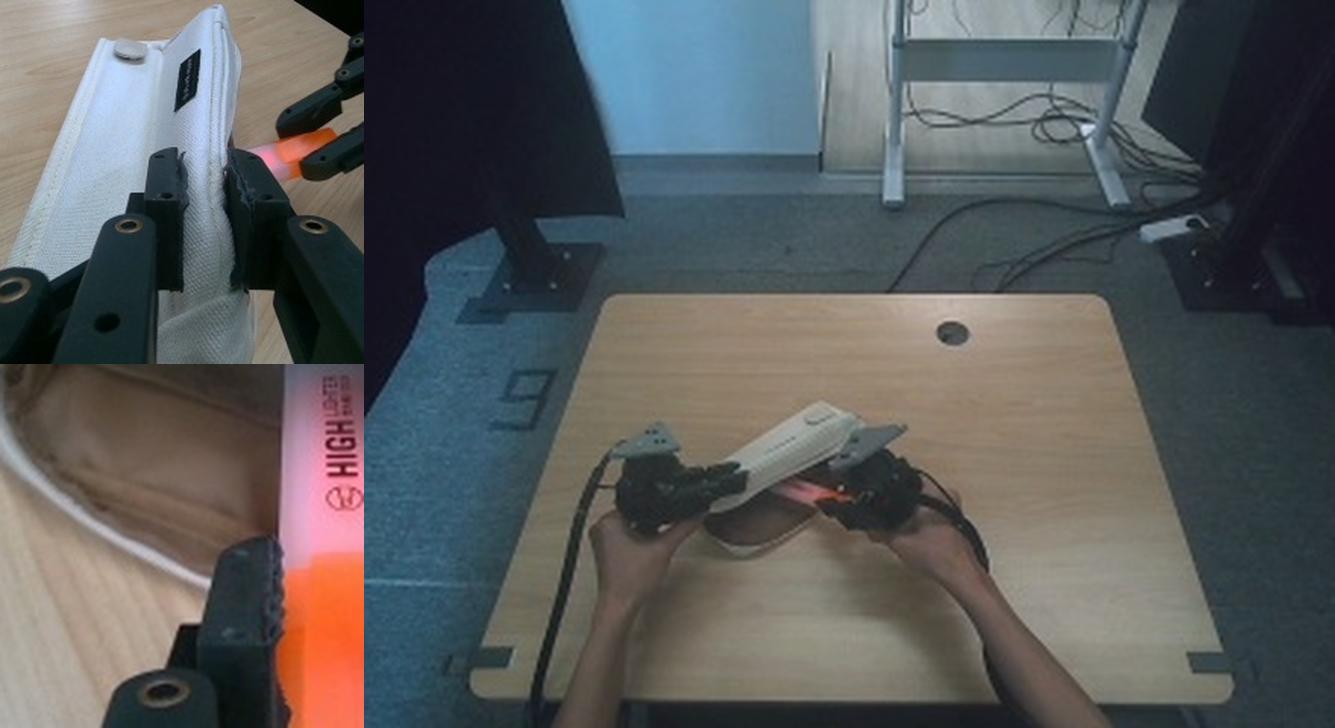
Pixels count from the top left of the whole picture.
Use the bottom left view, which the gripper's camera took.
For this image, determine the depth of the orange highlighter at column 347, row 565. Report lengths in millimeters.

around 87 mm

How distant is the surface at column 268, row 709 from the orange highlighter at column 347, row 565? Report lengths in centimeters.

around 3 cm

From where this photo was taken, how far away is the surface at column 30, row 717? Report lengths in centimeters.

around 16 cm

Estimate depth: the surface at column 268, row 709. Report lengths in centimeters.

around 7 cm

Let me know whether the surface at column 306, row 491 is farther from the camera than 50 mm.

yes

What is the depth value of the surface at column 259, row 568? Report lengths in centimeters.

around 8 cm

